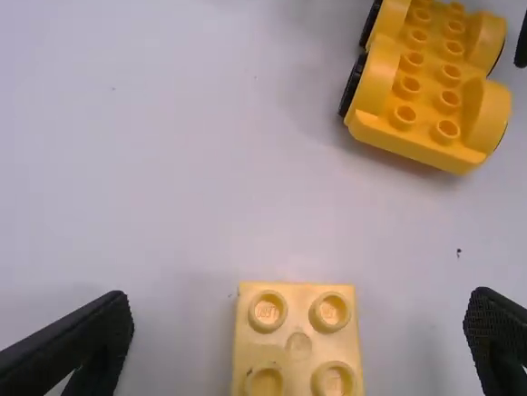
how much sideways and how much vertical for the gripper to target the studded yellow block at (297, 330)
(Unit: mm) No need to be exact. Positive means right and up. -1, -1
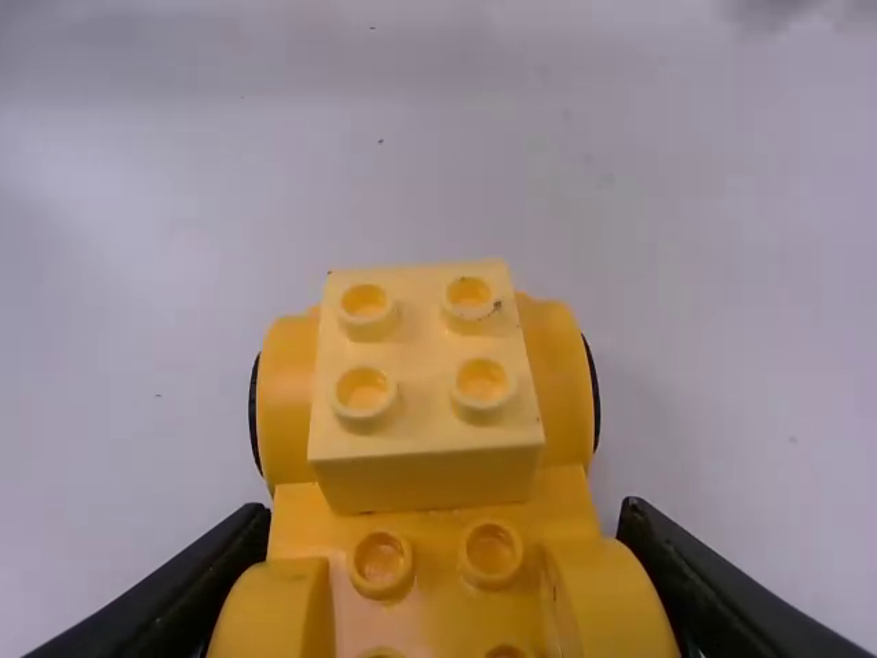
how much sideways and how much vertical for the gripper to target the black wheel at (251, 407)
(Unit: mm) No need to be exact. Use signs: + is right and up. -34, 20
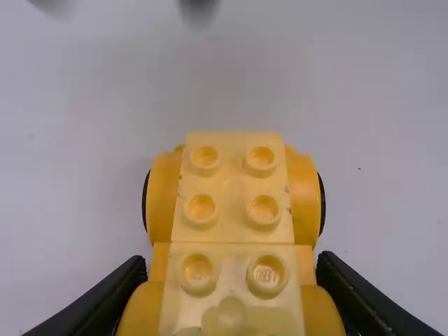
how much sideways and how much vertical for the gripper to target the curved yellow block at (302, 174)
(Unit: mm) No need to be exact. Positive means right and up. 24, 32
